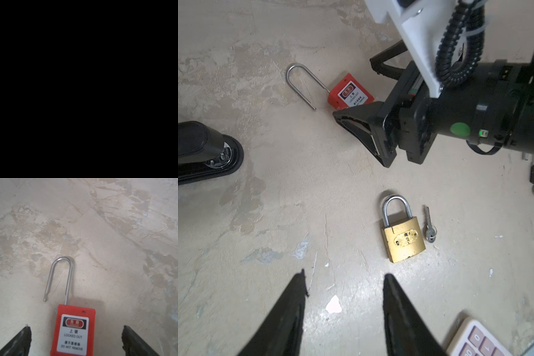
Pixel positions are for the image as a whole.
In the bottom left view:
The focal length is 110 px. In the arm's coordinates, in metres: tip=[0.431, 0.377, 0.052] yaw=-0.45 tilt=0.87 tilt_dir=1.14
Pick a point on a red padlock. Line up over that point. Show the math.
Red padlock: at (73, 334)
Spot straight below the gripper: (76, 333)
Error right in the image ≈ -0.002 m
Error up in the image ≈ 0.000 m
Image right, in the arm's axes = (cos(yaw), sin(yaw)) = (cos(-0.45), sin(-0.45)) = (0.900, -0.435)
Image up, in the arm's axes = (-sin(yaw), cos(yaw)) = (0.435, 0.900)
Move = error right × image right + error up × image up = -0.002 × (0.900, -0.435) + 0.000 × (0.435, 0.900) = (-0.002, 0.001) m
Goal = tip + move = (0.431, 0.377) + (-0.002, 0.001) = (0.429, 0.378) m
Distance to move = √((-0.002)² + 0.001²) = 0.002 m
Lined up before the move (within 0.02 m)? 0.002 < 0.02, so yes
